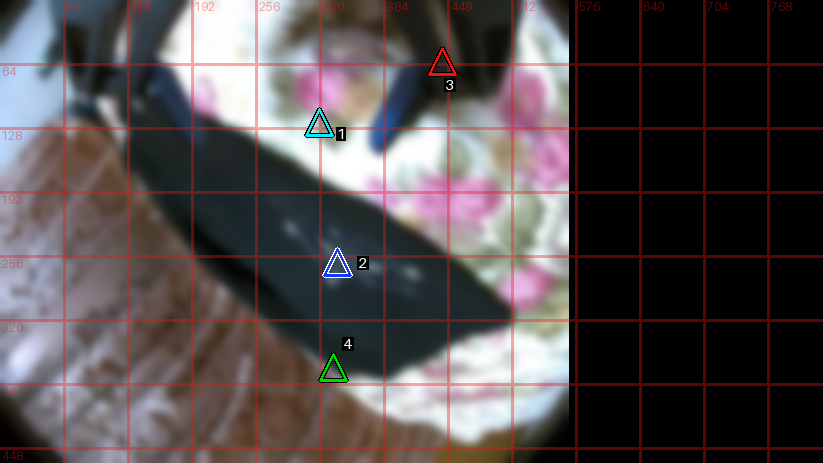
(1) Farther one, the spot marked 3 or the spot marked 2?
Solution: spot marked 2
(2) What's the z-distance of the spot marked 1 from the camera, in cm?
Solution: 12.9
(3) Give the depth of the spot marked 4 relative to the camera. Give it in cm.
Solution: 34.5
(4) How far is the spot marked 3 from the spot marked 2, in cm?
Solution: 17.3
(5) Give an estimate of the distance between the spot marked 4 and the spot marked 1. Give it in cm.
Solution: 42.4
